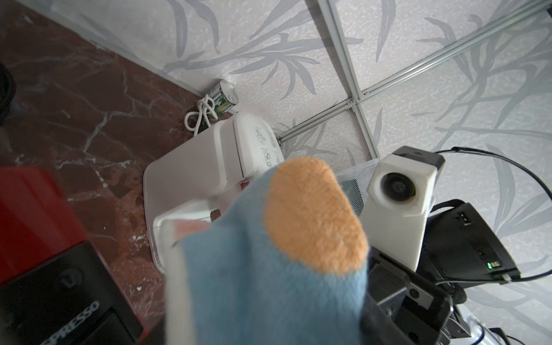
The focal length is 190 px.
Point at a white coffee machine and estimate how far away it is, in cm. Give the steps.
Pixel: (193, 167)
Edges: (147, 227), (263, 119)
Apparent span = sqrt((263 - 147)**2 + (227 - 119)**2) = 158 px
True span ~ 25.9 cm
Depth = focal length * true span / apparent span = 190 * 25.9 / 158 = 31.1 cm
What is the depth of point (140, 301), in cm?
29.4
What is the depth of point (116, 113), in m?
0.350
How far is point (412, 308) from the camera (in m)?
0.140
